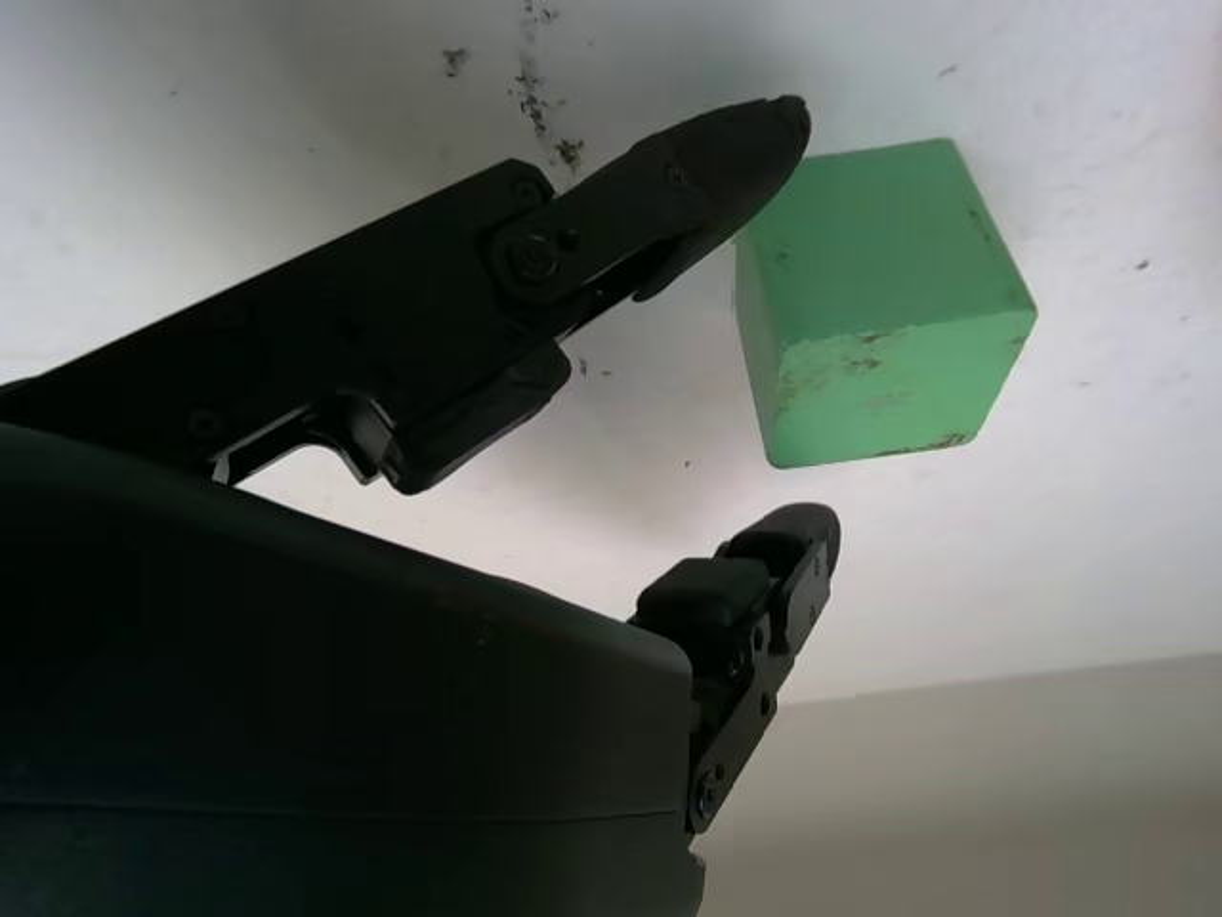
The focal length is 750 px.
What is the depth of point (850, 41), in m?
0.140
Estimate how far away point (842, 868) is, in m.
0.638
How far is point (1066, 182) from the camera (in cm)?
17.4
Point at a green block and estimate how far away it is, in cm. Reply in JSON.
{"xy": [879, 295], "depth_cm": 14.1}
